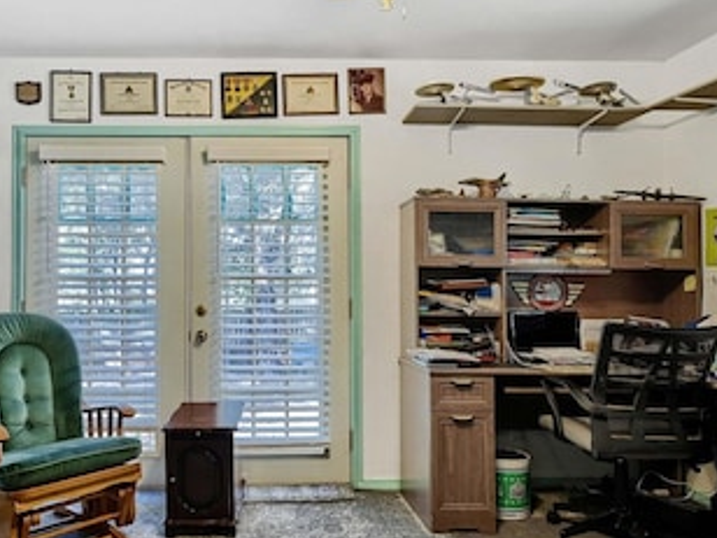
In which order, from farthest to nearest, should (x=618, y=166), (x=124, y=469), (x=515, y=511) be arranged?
(x=618, y=166) > (x=515, y=511) > (x=124, y=469)

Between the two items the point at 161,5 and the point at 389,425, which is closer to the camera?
the point at 161,5

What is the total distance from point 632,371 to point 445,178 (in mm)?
1576

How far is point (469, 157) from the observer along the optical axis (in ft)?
12.9

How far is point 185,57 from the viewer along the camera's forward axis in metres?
3.64

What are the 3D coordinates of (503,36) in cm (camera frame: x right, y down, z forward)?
(76, -126, 360)

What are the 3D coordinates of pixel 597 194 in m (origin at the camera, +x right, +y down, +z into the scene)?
(1.40, -0.44, 4.03)

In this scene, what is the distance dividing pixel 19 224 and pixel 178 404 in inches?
55.2

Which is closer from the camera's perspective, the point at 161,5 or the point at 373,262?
the point at 161,5

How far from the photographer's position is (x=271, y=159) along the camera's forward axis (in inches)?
145

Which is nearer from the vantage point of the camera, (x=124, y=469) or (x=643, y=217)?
(x=124, y=469)

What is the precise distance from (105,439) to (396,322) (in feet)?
5.93

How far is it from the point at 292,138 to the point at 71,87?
4.40ft

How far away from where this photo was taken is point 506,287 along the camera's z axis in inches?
141

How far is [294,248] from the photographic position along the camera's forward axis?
12.1ft

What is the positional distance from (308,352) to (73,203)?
5.40 ft

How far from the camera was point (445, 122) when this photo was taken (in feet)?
12.7

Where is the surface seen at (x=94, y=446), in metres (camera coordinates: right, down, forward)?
(-1.22, 0.81, 2.67)

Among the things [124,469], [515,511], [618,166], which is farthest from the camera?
[618,166]

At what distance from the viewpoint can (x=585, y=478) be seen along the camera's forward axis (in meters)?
3.86

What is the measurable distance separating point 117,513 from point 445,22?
2.95 m

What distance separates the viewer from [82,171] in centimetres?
351

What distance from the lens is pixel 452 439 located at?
313 cm
